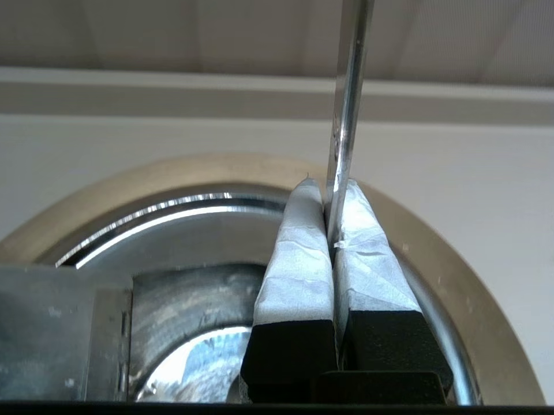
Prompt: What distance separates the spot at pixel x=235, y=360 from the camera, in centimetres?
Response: Approximately 18.2 cm.

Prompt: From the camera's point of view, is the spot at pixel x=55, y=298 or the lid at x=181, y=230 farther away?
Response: The lid at x=181, y=230.

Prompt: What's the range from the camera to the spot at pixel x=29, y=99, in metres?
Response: Approximately 0.261 m.

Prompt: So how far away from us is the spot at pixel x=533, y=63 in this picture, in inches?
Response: Approximately 11.0 in.

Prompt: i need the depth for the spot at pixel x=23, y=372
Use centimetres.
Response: Approximately 15.3 cm.

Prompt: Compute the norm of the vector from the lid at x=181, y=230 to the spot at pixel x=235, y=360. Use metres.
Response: Approximately 0.083 m.

